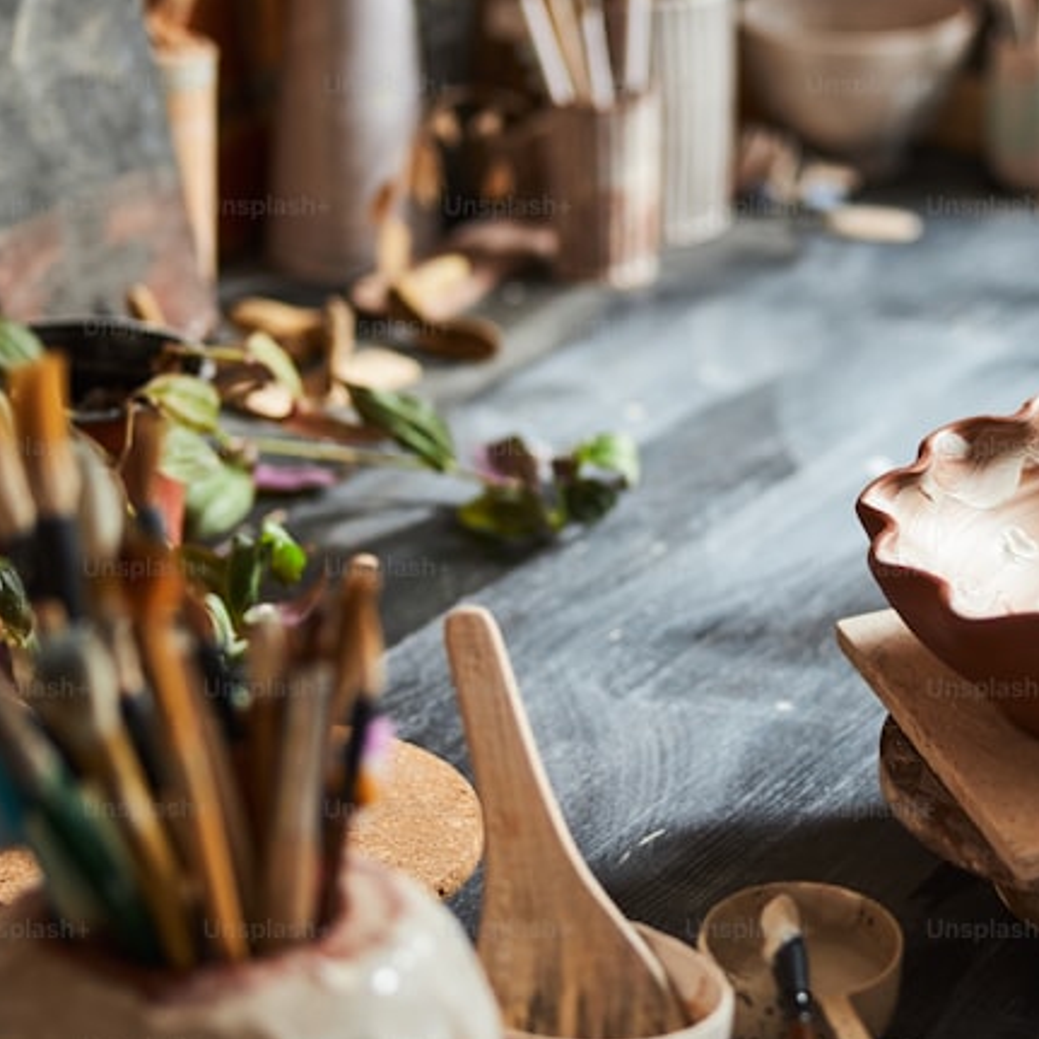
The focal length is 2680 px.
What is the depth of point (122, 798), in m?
0.805
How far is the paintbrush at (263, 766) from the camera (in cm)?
86.9
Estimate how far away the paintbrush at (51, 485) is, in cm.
82.9
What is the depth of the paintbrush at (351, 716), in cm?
85.5
